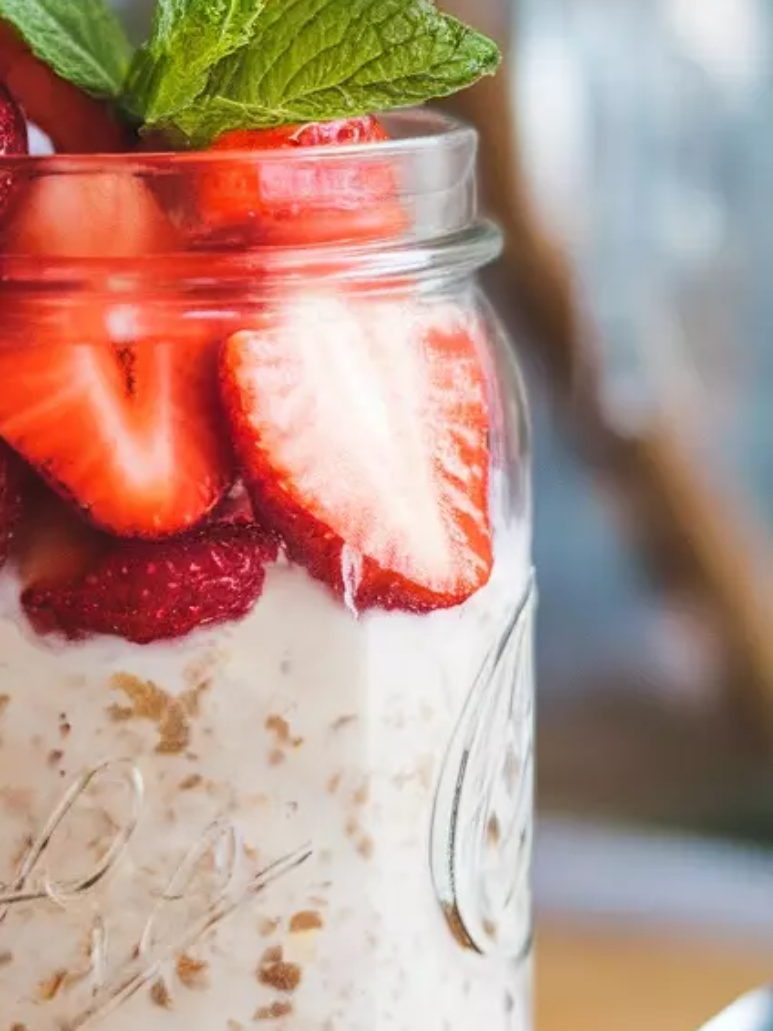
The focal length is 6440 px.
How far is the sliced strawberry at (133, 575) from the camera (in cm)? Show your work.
Opposite edges: (20, 600), (276, 556)
True span ≈ 2.1 cm
Apparent span = √((276 - 20)² + (600 - 556)²) = 260 px
Distance = focal length · true span / apparent span = 6440 · 2.1 / 260 = 52.0 cm
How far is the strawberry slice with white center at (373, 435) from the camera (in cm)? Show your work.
Opposite edges: (361, 298), (361, 611)
True span ≈ 2.6 cm
Apparent span = 611 - 298 = 313 px
Distance = focal length · true span / apparent span = 6440 · 2.6 / 313 = 53.5 cm
